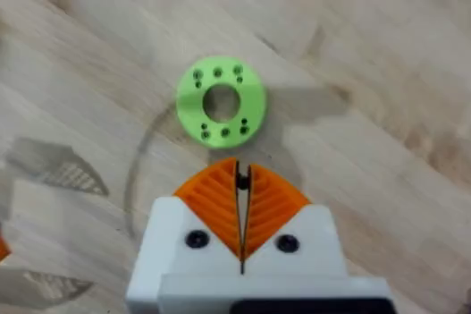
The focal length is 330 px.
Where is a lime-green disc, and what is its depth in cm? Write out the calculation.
Location: (217, 71)
Edges: (221, 56), (221, 148)
Size in the image = 148 - 56 = 92 px
Actual size ~ 8.7 cm
Depth = focal length * actual size / size in the image = 330 * 8.7 / 92 = 31.2 cm
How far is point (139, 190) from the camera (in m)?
0.346
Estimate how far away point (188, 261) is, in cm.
13.1
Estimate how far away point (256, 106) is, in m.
0.320
